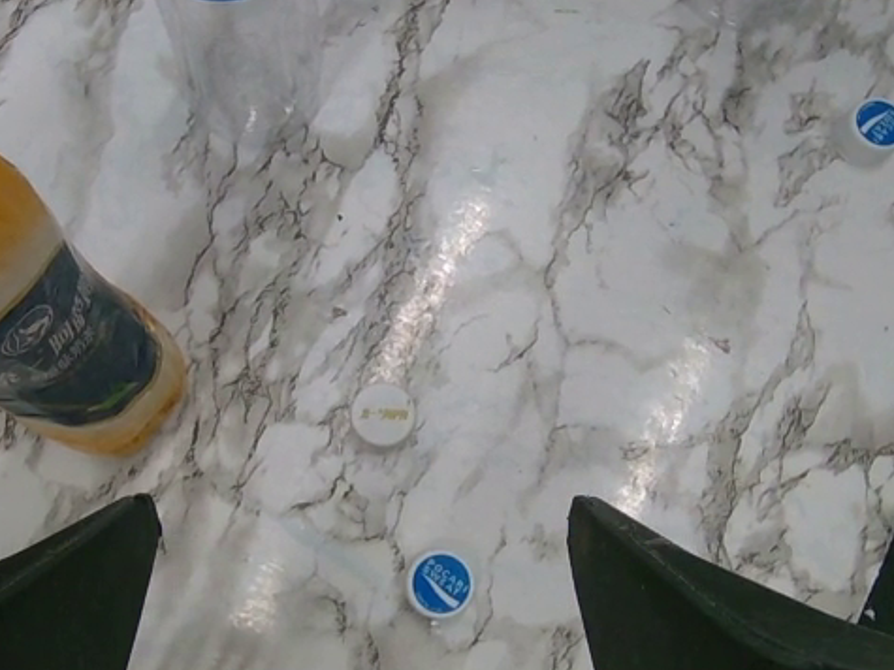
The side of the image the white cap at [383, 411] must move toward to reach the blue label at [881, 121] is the right.
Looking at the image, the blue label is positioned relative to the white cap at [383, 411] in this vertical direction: up.
